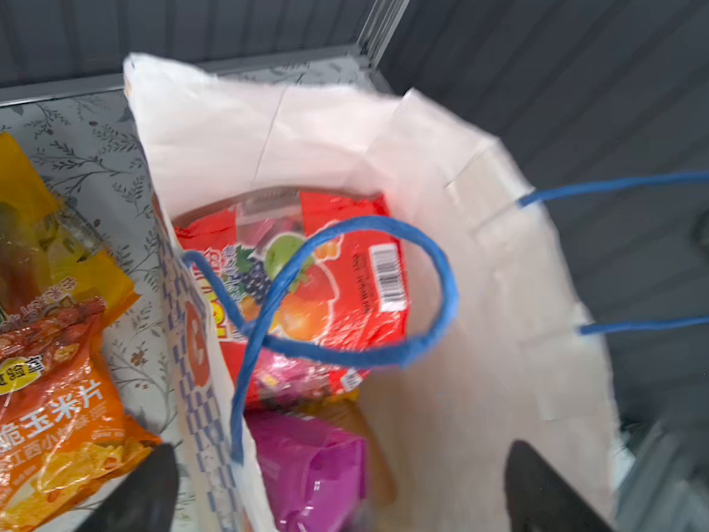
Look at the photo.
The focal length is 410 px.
1. If tape were laid horizontally from the left edge of the picture, which would it reach using less tape, the orange packet at 29,423 or the red snack packet at 312,279?
(A) the red snack packet
(B) the orange packet
B
2. Looking from the camera, on which side of the orange packet at 29,423 would you fail to find the red snack packet at 312,279, right or left?
(A) right
(B) left
B
3. With scissors working down from the picture's top, which of the orange packet at 29,423 or the red snack packet at 312,279 do they reach first?
(A) the orange packet
(B) the red snack packet
B
4. In a NumPy image array indexed as img[row, col] with row 0 at the top, is the row index of the orange packet at 29,423 smaller than that of the red snack packet at 312,279?
(A) yes
(B) no
B
